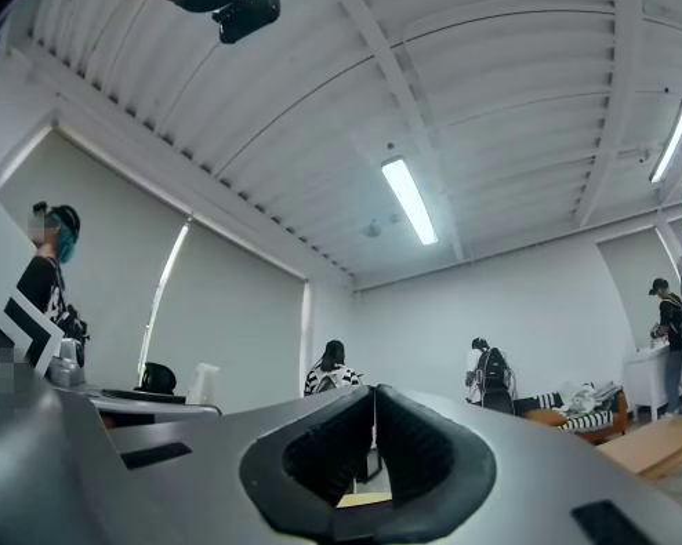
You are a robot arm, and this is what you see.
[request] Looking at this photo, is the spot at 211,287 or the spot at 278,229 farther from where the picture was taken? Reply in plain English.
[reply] The spot at 278,229 is more distant.
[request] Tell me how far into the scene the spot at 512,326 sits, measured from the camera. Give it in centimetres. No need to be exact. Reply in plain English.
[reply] Somewhere near 233 centimeters.
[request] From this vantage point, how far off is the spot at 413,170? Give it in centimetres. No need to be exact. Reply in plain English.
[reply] Close to 202 centimeters.
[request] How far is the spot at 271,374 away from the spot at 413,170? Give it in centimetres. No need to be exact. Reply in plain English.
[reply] approx 300 centimeters
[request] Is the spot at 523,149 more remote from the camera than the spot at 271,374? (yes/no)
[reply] No.
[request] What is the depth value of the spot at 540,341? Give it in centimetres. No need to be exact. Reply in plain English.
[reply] It's 201 centimeters away.
